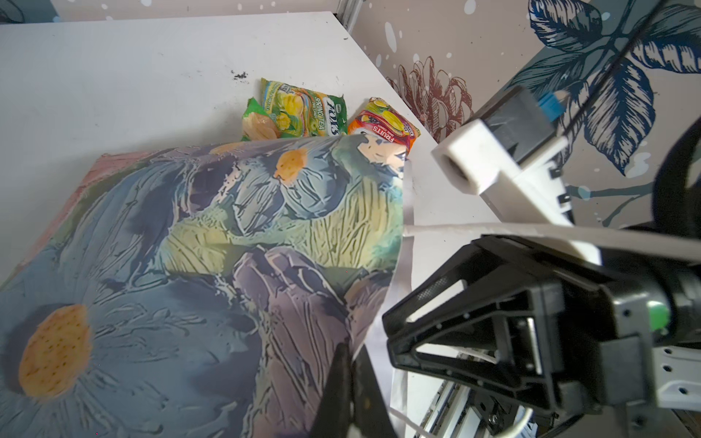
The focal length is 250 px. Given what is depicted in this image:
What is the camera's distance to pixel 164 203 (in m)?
0.157

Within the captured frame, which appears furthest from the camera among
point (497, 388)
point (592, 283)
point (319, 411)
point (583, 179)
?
point (583, 179)

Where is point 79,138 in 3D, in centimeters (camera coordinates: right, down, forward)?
(-32.4, -8.5, 29.5)

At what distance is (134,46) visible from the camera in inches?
14.70

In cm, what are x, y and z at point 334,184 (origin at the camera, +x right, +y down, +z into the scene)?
(-0.8, -1.6, 14.0)

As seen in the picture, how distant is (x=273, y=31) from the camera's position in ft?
1.687

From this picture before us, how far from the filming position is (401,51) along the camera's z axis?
62.0cm

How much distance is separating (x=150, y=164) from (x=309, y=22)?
0.556m

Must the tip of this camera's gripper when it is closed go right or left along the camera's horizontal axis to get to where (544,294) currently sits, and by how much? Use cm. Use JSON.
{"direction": "right", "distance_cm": 9.0}

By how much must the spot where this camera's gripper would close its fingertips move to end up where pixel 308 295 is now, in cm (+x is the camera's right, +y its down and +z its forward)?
(-1.9, -1.4, 2.3)

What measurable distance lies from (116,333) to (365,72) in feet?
2.022

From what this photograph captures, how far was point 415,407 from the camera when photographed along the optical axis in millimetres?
327

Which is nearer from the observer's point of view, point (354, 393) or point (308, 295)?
point (354, 393)

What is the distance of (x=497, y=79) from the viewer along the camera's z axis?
19.67 inches

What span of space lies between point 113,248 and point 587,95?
64.5 centimetres

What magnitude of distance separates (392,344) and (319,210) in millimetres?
83

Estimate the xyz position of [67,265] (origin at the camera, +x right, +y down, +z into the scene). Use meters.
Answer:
(-0.179, 0.031, 0.156)

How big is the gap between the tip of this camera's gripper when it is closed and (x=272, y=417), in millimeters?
42

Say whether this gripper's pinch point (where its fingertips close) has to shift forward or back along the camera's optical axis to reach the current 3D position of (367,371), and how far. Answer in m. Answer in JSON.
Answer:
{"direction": "back", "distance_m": 0.018}

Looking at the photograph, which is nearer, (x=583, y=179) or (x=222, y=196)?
(x=222, y=196)

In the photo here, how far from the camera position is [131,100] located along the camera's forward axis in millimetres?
339

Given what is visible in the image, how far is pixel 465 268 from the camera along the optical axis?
6.34 inches

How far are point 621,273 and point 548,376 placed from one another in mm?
55

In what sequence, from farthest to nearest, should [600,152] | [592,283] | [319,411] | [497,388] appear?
[600,152], [497,388], [592,283], [319,411]

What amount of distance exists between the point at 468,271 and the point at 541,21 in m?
0.492

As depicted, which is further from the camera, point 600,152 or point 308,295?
point 600,152

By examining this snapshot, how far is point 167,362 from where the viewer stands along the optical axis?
119 mm
